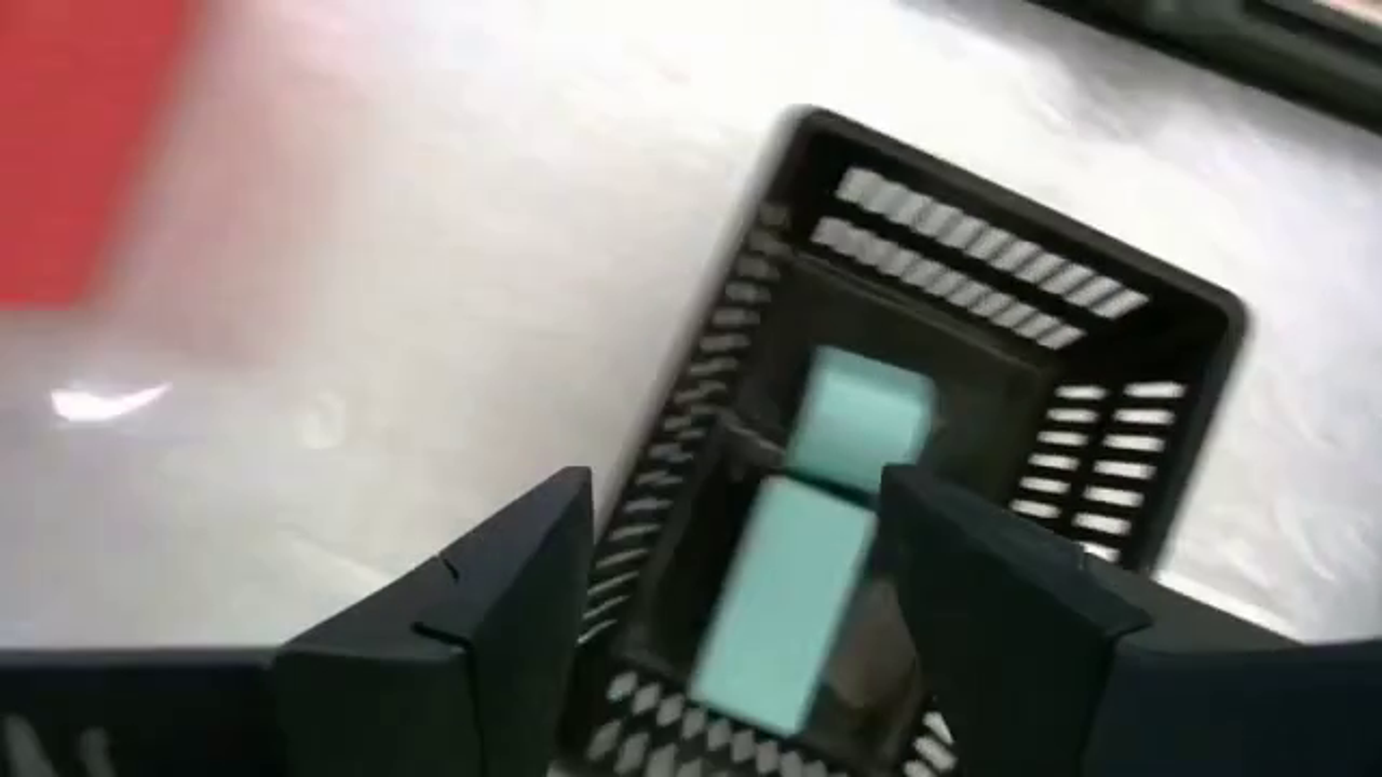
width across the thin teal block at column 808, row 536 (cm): 3.0
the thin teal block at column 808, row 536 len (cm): 5.8
